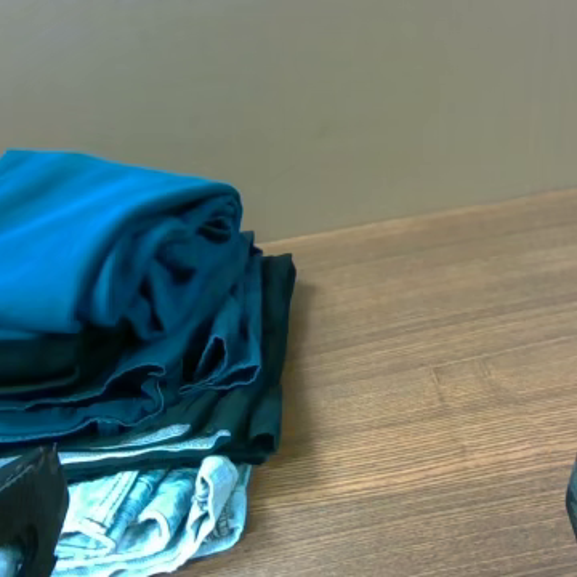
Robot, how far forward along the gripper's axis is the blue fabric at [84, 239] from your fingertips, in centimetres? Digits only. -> 20
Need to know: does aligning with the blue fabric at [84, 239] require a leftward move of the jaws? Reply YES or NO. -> YES.
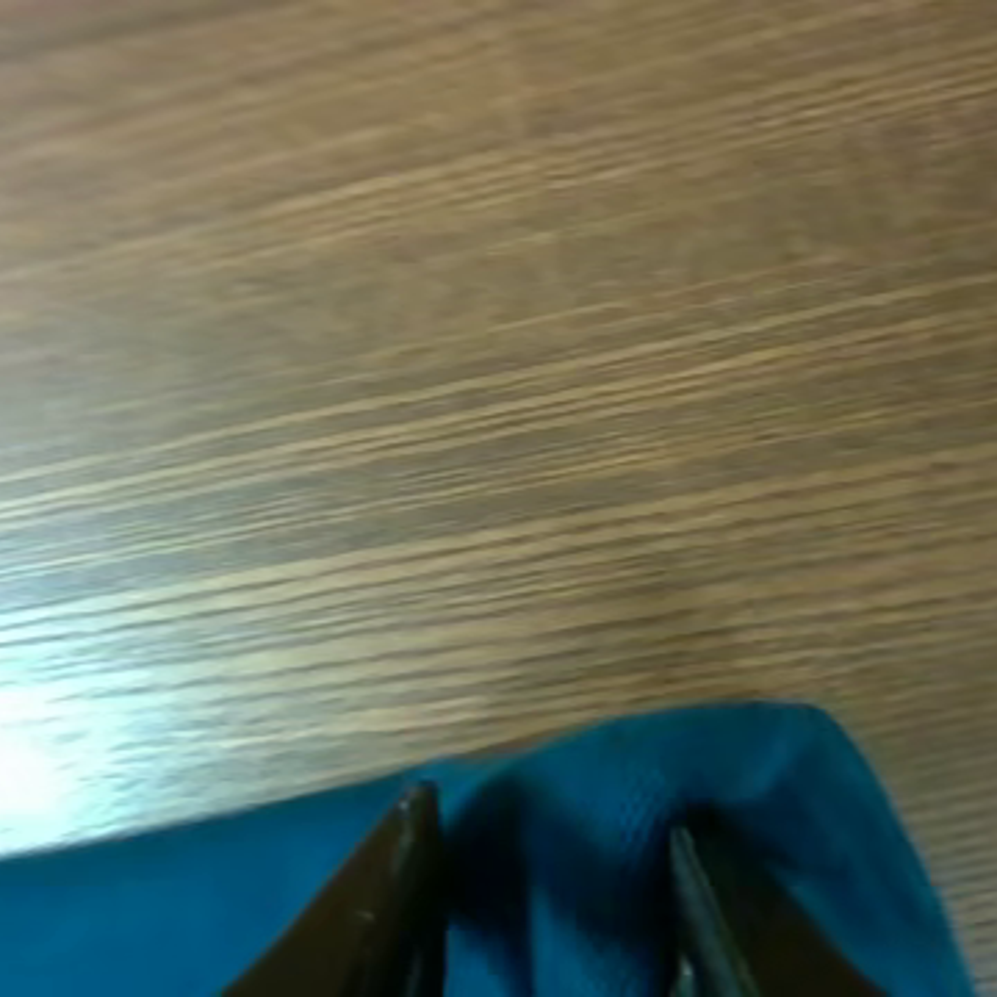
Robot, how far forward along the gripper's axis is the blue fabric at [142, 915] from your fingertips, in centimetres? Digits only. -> 4
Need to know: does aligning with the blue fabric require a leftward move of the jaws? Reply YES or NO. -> YES.
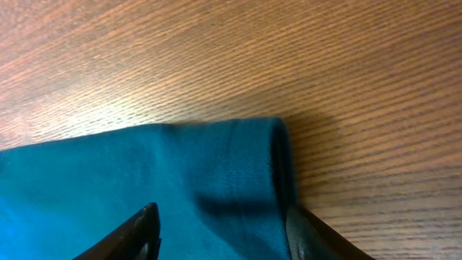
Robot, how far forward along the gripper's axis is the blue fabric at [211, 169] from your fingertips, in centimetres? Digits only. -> 2
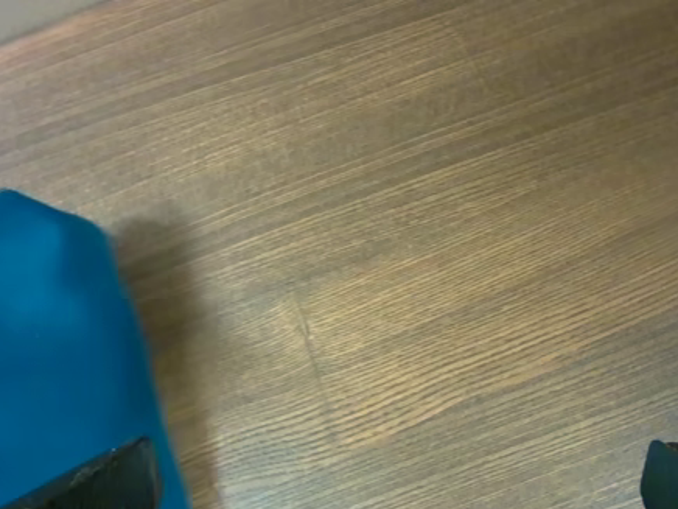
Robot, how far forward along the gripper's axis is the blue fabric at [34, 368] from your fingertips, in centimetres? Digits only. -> 16
